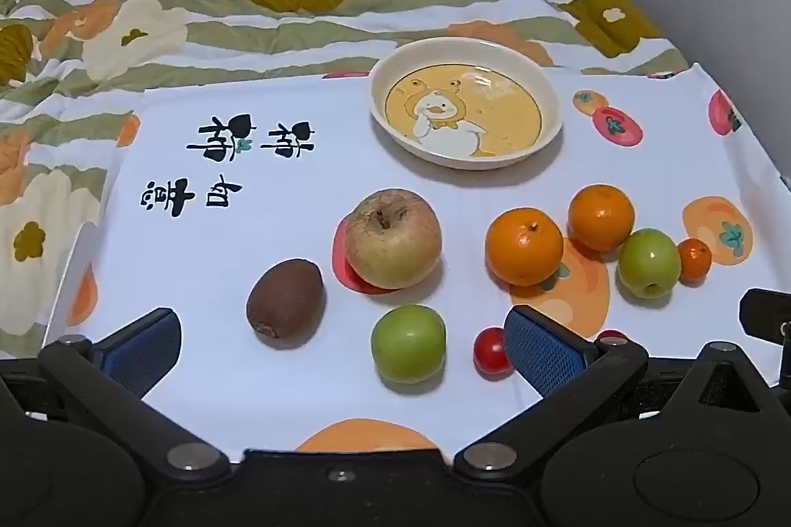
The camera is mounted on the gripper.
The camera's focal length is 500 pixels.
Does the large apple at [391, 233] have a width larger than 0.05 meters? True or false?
True.
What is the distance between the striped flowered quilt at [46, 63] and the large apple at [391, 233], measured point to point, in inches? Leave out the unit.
39.3
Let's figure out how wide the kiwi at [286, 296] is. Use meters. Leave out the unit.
0.052
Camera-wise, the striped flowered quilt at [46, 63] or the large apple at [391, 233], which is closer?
large apple
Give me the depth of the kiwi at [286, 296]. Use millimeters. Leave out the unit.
346
